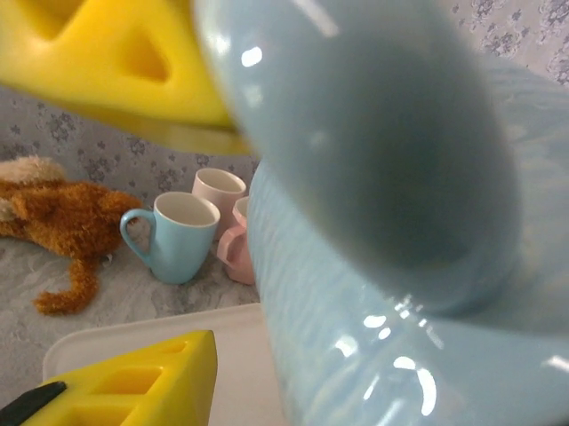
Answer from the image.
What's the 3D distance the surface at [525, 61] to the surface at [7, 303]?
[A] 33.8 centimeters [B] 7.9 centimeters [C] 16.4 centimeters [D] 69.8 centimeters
D
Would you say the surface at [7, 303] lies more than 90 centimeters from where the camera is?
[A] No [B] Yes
A
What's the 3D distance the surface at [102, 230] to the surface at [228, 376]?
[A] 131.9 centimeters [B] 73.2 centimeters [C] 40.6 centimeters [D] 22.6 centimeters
D
